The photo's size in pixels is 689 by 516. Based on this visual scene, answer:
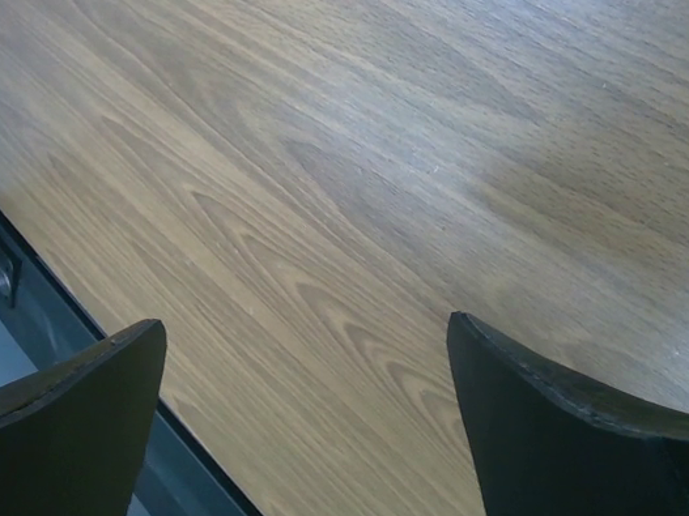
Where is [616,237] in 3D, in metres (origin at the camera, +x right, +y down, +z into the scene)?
(0.097, -0.007, 0.187)

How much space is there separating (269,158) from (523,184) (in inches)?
5.10

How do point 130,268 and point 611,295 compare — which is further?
point 130,268

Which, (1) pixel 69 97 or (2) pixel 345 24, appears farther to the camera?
(1) pixel 69 97

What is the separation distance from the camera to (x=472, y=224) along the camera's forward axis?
8.51 inches

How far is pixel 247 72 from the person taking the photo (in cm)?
26.1

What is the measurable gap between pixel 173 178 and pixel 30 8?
0.179 m

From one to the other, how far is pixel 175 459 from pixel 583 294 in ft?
1.155

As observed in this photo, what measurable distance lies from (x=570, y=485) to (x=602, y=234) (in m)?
0.132

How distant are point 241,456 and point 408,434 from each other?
0.150m

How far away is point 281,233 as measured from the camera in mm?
279

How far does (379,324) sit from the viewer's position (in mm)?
258

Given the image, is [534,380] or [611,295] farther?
[611,295]

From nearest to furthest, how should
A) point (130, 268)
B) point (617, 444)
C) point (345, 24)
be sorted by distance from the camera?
point (617, 444)
point (345, 24)
point (130, 268)

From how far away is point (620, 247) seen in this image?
187 mm

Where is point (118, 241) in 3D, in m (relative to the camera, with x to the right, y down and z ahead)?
(-0.169, -0.013, 0.377)

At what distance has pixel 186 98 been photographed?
292mm

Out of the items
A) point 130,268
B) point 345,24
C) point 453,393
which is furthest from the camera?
point 130,268

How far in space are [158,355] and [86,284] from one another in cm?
33.0

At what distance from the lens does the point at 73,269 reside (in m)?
0.430

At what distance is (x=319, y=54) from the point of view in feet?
0.769

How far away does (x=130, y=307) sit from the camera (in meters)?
0.394

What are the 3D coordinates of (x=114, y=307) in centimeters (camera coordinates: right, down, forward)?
(-18.6, 4.0, 40.8)
